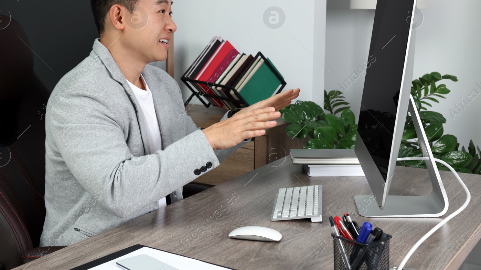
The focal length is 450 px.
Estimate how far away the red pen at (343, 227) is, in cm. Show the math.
Edge pixels: (335, 216), (353, 240)
Real size parallel to the image plane ≈ 4.8 cm
Size in the image = √((353 − 335)² + (240 − 216)²) = 30 px
Distance from the camera = focal length × real size ÷ size in the image = 450 × 4.8 ÷ 30 = 72.0 cm
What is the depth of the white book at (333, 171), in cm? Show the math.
Edge pixels: (305, 170), (363, 170)
Real size parallel to the image plane ≈ 17.4 cm
Size in the image = 363 − 305 = 58 px
Distance from the camera = focal length × real size ÷ size in the image = 450 × 17.4 ÷ 58 = 135.0 cm
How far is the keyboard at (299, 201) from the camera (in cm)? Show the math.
Edge pixels: (273, 206), (322, 206)
Real size parallel to the image plane ≈ 11.6 cm
Size in the image = 322 − 273 = 49 px
Distance from the camera = focal length × real size ÷ size in the image = 450 × 11.6 ÷ 49 = 106.5 cm
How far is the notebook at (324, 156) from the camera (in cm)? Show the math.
Edge pixels: (290, 156), (356, 156)
Real size parallel to the image plane ≈ 20.2 cm
Size in the image = 356 − 290 = 66 px
Distance from the camera = focal length × real size ÷ size in the image = 450 × 20.2 ÷ 66 = 137.7 cm
